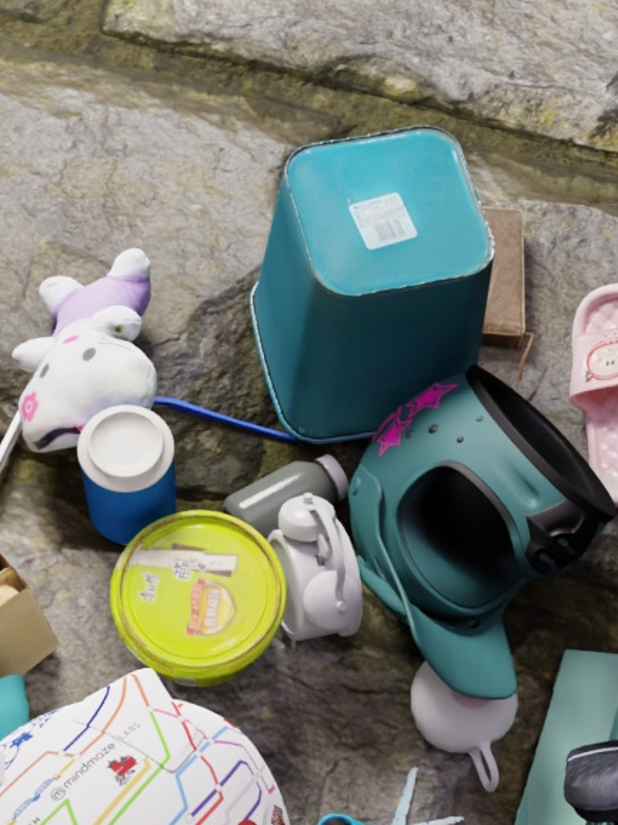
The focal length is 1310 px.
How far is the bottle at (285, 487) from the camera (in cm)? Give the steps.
Edges: (231, 515), (340, 464)
True span ~ 10.8 cm
Span in the image = sqrt((340 - 231)**2 + (515 - 464)**2) = 120 px
Distance = focal length * true span / span in the image = 1310 * 10.8 / 120 = 117.9 cm
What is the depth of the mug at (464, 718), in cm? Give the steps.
Edges: (411, 686), (513, 723)
True span ~ 9.2 cm
Span in the image = sqrt((513 - 411)**2 + (723 - 686)**2) = 109 px
Distance = focal length * true span / span in the image = 1310 * 9.2 / 109 = 110.6 cm
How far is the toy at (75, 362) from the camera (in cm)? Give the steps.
Edges: (141, 250), (32, 450)
True span ~ 20.7 cm
Span in the image = sqrt((141 - 32)**2 + (450 - 250)**2) = 228 px
Distance = focal length * true span / span in the image = 1310 * 20.7 / 228 = 118.9 cm
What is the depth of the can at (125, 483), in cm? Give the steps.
Edges: (125, 405), (125, 545)
True span ~ 12.1 cm
Span in the image = 545 - 405 = 140 px
Distance = focal length * true span / span in the image = 1310 * 12.1 / 140 = 113.2 cm
